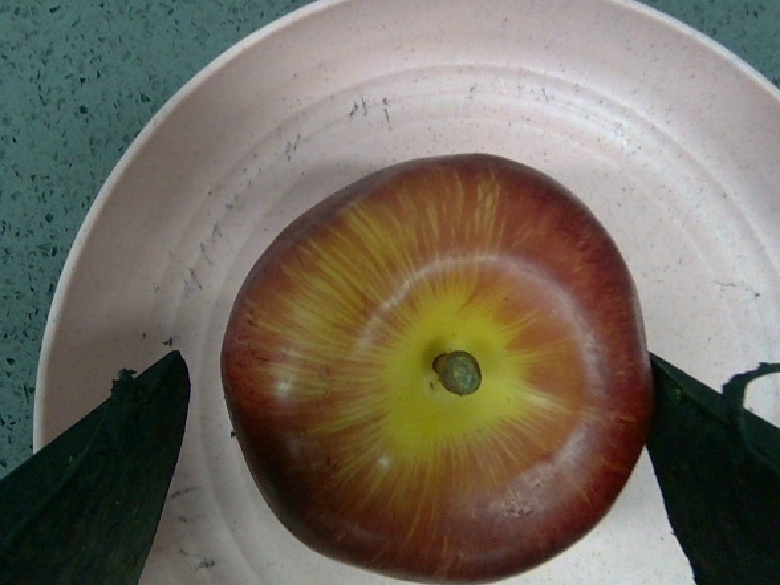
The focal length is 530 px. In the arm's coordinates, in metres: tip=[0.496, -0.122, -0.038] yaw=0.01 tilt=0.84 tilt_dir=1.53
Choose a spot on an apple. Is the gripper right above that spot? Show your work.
Apple: pixel (442, 373)
Going straight down, the gripper lands at: (408, 370)
Error right in the image ≈ 0.001 m
Error up in the image ≈ -0.003 m
Image right, in the arm's axes = (cos(yaw), sin(yaw)) = (cos(0.01), sin(0.01)) = (1.000, 0.010)
Image up, in the arm's axes = (-sin(yaw), cos(yaw)) = (-0.010, 1.000)
Move = error right * image right + error up * image up = 0.001 * (1.000, 0.010) + (-0.003) * (-0.010, 1.000) = (0.001, -0.003) m
New position = tip + move = (0.496, -0.122) + (0.001, -0.003) = (0.497, -0.125) m
Length of the move = sqrt(0.001^2 + (-0.003)^2) = 0.003 m
Lined up (within 0.02 m)? 0.003 < 0.02, so yes
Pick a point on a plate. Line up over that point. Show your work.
Plate: pixel (330, 122)
Going straight down, the gripper lands at: (408, 370)
Error right in the image ≈ -0.016 m
Error up in the image ≈ 0.073 m
Image right, in the arm's axes = (cos(yaw), sin(yaw)) = (cos(0.01), sin(0.01)) = (1.000, 0.010)
Image up, in the arm's axes = (-sin(yaw), cos(yaw)) = (-0.010, 1.000)
Move = error right * image right + error up * image up = -0.016 * (1.000, 0.010) + 0.073 * (-0.010, 1.000) = (-0.017, 0.073) m
New position = tip + move = (0.496, -0.122) + (-0.017, 0.073) = (0.479, -0.049) m
Length of the move = sqrt((-0.017)^2 + 0.073^2) = 0.075 m
Lined up already (within 0.02 m)? 0.075 >= 0.02, so no
